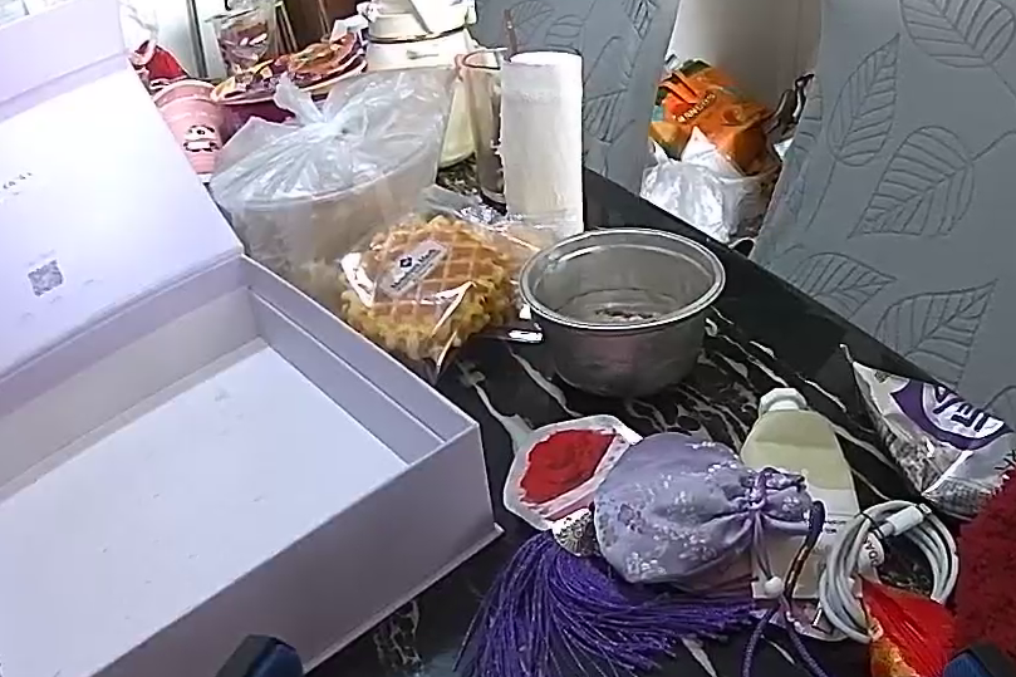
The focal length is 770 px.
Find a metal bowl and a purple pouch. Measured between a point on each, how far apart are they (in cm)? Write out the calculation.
Metal bowl: at (600, 337), depth ≈ 33.7 cm
Purple pouch: at (683, 513), depth ≈ 26.7 cm
Gap in the image plane ≈ 7.5 cm
Depth gap = 33.7 - 26.7 = 7.0 cm
Distance = √(gap in the image plane² + depth gap²) = √(7.5² + 7.0²) = 10.3 cm
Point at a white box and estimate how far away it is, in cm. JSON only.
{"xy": [161, 461], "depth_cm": 33.8}
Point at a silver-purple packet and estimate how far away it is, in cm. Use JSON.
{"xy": [948, 445], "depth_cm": 29.6}
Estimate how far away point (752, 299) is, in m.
0.454
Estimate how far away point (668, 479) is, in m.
0.273
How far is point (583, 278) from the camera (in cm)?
40.2
